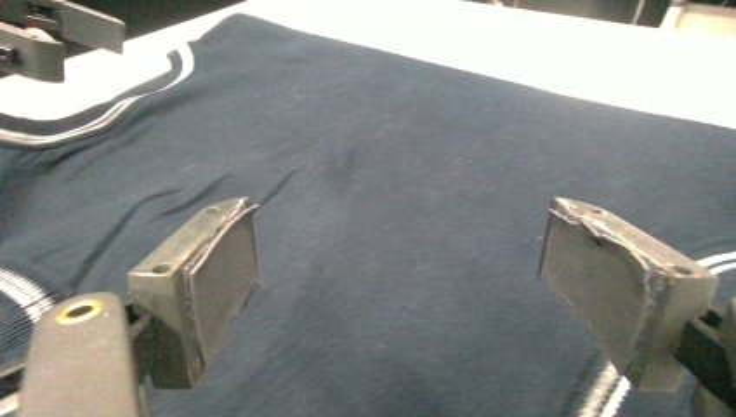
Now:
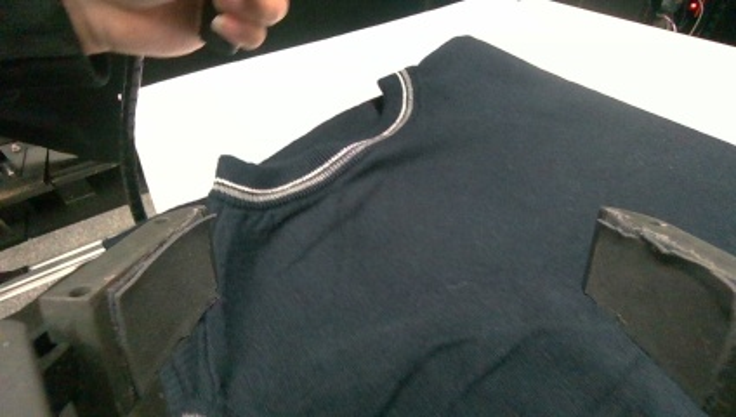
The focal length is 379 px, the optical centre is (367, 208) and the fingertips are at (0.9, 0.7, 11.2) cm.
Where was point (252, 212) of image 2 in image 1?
[28, 152]
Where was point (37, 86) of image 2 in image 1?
out of view
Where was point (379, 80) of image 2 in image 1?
[167, 54]
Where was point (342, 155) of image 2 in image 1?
[118, 107]
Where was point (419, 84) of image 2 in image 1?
[197, 52]
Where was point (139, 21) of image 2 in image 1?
out of view
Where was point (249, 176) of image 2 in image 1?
[23, 127]
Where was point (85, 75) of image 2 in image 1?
out of view
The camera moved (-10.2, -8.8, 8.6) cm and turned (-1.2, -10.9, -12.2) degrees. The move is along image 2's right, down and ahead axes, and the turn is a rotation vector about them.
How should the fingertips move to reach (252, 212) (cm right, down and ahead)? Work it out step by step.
Match in image 1: (28, 152)
Lens distortion: small
Corrected for the turn = (28, 152) rotated by (1.2, 10.9, 12.2) degrees = (155, 97)
Shift in y = 97 - 212 = -115 px
Pixels from centre = 97 - 208 = -111 px
Depth = (focal length × move down - pixels from centre × move ahead) / shift = (379 × (-8.8) - (-111) × 8.6) / (-115) = (-3335.2 - (-954.6)) / (-115) = -2380.6 / (-115) = 20.7 cm
Right of the camera = (x - centre x) × depth / focal length = (252 - 367) × 20.7 / 379 = -6.3 cm
Down from the camera = (y - centre y) × depth / focal length = (212 - 208) × 20.7 / 379 = 0.2 cm
From the fingertips = (right, down, depth) - fingertips = (-6.3, 0.2, 20.7) - (0.9, 0.7, 11.2) = (-7.2, -0.5, 9.5) cm
Is that point where the fingertips would close? no
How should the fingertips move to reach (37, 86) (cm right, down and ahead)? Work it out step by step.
Match in image 1: out of view, so can't triangulate
Depth by eye ≈ 20.0 cm
Right of the camera ≈ -17.6 cm
Down from the camera ≈ -6.5 cm
From the fingertips = (right, down, depth) - fingertips = (-17.6, -6.5, 20.0) - (0.9, 0.7, 11.2) = (-18.5, -7.2, 8.8) cm
Is that point where the fingertips would close? no
